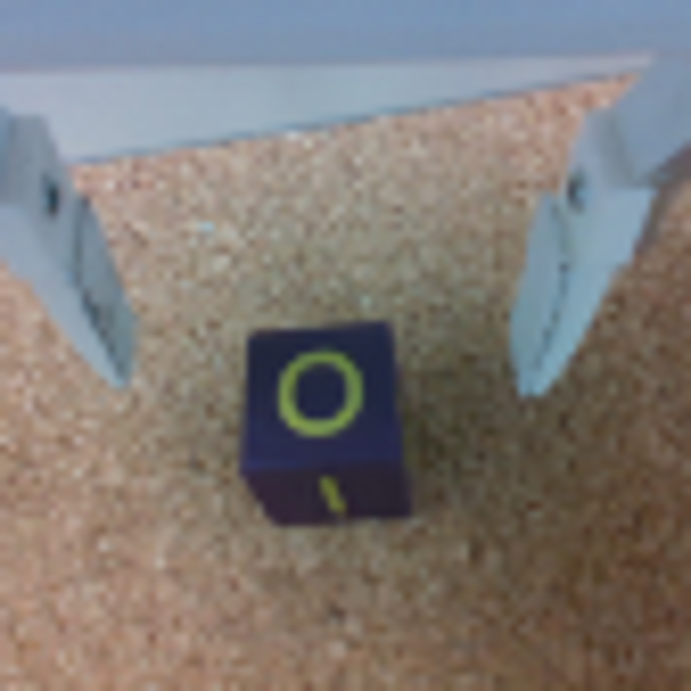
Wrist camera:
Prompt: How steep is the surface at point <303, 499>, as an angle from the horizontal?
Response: about 90°

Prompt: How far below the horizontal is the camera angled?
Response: about 57°

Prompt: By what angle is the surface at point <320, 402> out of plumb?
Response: about 88°

